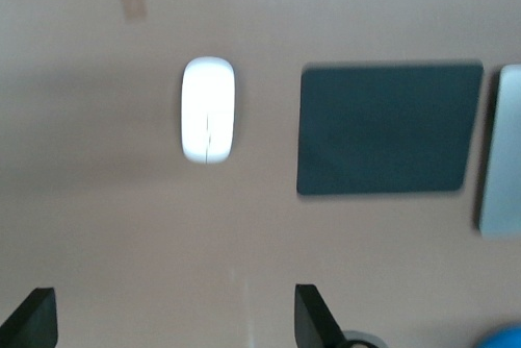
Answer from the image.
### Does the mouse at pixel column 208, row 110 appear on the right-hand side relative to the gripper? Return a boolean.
True

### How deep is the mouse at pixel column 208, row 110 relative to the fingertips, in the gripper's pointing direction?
0.288 m along the approach axis.

